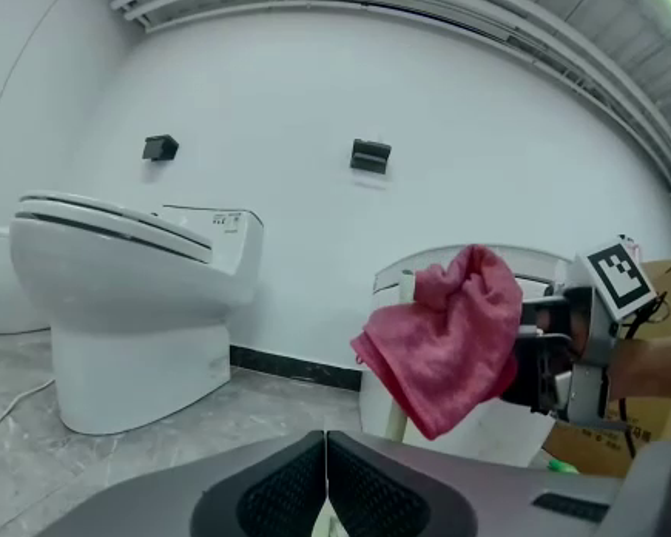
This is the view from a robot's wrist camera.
What distance separates point (225, 199) from the camera? Answer: about 106.3 cm
Which of point (313, 218) and point (178, 239) is the camera farther from? Answer: point (313, 218)
What distance is there between point (349, 255) and point (278, 218)? Answer: about 36.0 cm
So how far away from us is point (338, 363) in this picture? Answer: about 94.2 cm
How much distance separates the camera from point (349, 255)? Answer: about 102.3 cm
How far is point (278, 218) from where the picture was taken? Answer: about 104.7 cm
Depth of point (116, 250) from the viewer? Answer: about 28.3 cm
